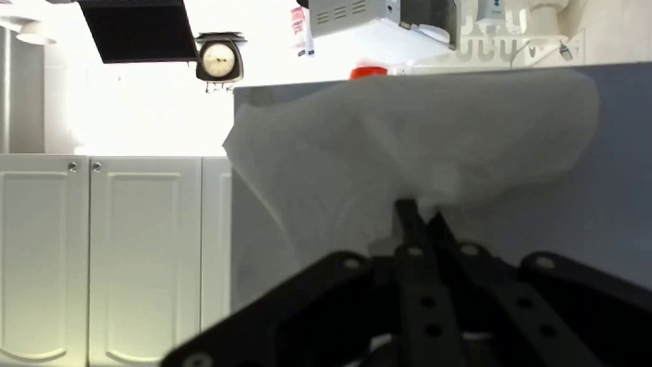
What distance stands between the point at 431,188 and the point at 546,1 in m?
1.547

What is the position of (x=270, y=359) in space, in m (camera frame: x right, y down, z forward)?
(-0.011, 0.034, 0.089)

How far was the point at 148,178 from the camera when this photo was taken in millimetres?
1619

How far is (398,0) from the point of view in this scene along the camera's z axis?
3.484 ft

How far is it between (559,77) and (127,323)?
1.698m

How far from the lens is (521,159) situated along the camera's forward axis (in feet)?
0.547

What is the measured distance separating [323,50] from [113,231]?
96.3 cm

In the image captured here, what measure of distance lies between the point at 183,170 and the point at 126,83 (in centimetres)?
69.2

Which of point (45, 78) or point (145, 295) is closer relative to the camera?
point (145, 295)

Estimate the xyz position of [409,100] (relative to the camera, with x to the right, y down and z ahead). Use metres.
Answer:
(0.031, -0.031, 0.168)

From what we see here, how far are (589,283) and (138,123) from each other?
212.8 cm

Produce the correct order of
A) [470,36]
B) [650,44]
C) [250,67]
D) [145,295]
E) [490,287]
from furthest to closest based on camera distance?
[250,67]
[145,295]
[470,36]
[650,44]
[490,287]

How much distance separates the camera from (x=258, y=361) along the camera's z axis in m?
0.088

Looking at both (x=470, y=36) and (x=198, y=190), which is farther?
(x=198, y=190)

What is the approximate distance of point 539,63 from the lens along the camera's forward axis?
5.453 ft

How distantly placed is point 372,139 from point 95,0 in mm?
1649

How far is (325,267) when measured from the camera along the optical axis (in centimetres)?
11.8

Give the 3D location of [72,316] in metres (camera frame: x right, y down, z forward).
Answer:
(-0.876, 0.460, 1.610)

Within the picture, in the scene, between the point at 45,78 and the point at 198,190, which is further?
the point at 45,78

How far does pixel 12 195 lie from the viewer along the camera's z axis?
1.669 meters

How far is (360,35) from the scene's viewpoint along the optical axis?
1152 mm

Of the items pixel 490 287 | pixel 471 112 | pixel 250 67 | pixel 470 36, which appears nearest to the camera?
pixel 490 287

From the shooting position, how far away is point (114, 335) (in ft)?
5.222
